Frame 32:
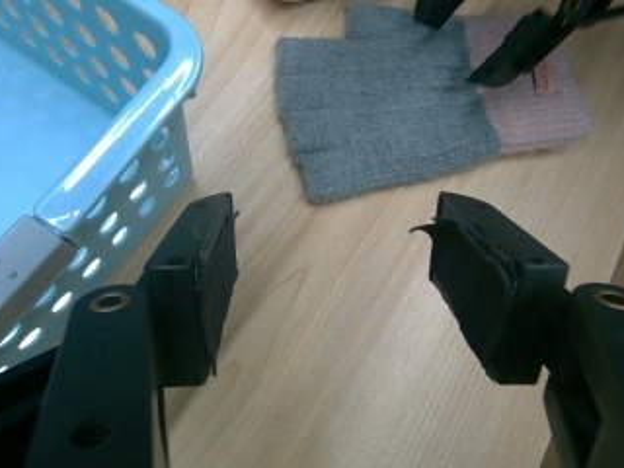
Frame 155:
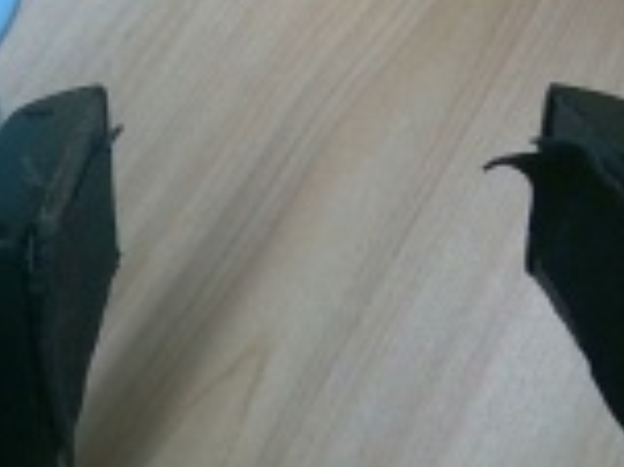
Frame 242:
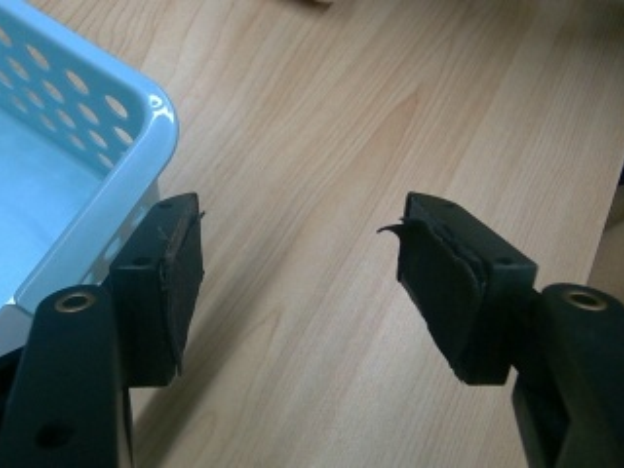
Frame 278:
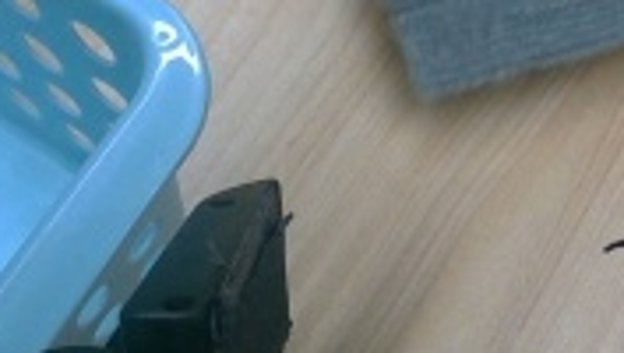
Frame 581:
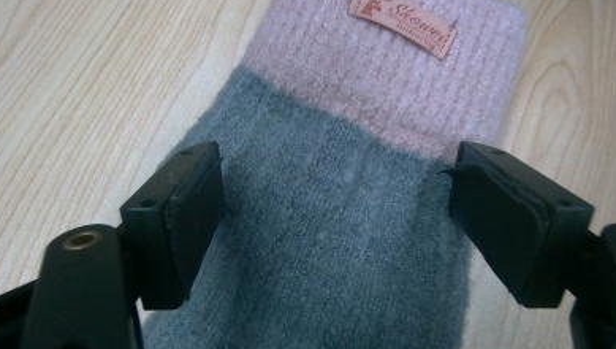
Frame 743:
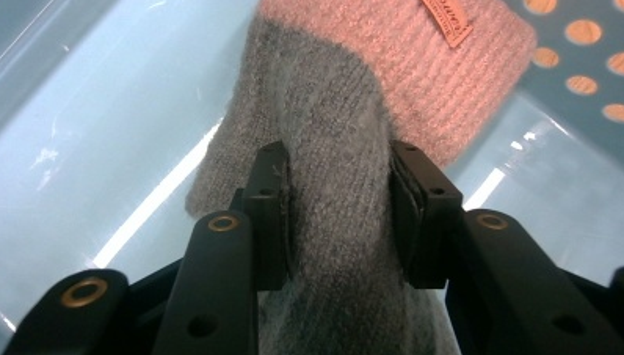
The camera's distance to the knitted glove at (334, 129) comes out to 89 mm.
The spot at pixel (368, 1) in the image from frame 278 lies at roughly 220 mm from the camera.
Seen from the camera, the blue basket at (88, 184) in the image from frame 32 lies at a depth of 98 mm.
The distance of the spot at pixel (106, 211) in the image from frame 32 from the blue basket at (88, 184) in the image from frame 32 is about 38 mm.
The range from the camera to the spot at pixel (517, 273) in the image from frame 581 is 73 mm.
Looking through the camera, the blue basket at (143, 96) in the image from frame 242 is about 110 mm away.
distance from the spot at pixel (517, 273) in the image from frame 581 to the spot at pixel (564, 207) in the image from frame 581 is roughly 18 mm
